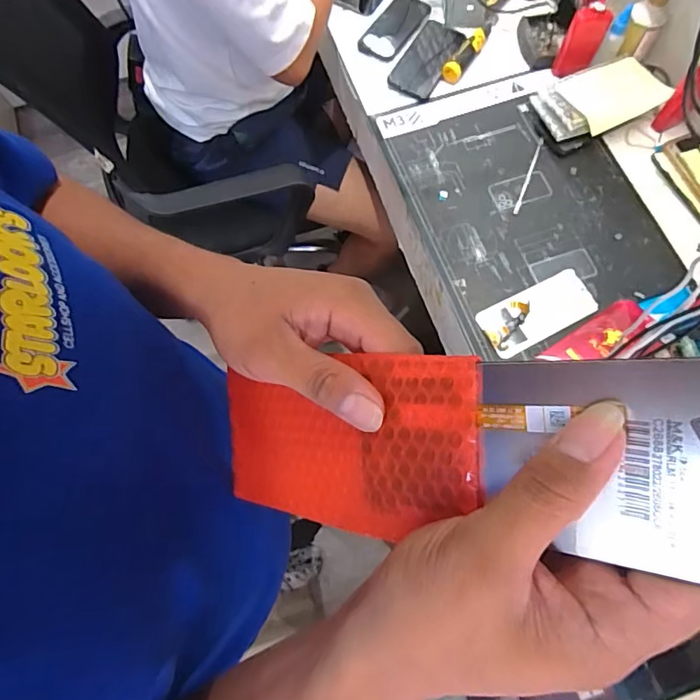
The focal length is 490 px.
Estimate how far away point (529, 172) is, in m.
0.771
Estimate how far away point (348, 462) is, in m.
0.253
